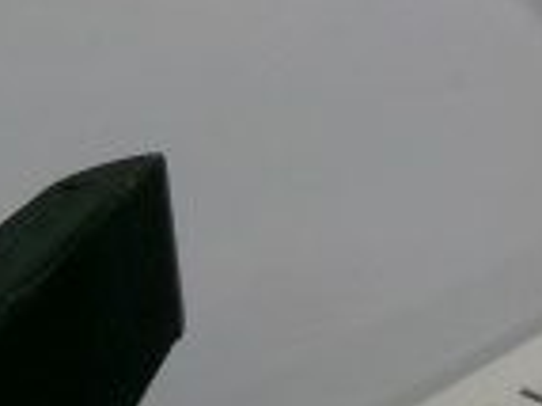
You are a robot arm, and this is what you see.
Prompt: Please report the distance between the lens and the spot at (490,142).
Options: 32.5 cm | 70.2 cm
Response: 32.5 cm

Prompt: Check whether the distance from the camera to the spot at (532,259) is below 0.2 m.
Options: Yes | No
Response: No

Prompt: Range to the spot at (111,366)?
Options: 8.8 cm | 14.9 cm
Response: 8.8 cm

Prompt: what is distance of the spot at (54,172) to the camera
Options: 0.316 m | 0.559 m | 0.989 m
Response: 0.316 m

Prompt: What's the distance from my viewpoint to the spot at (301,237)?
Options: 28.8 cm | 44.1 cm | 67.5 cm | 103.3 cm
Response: 28.8 cm

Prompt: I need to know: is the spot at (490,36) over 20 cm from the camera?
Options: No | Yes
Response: Yes

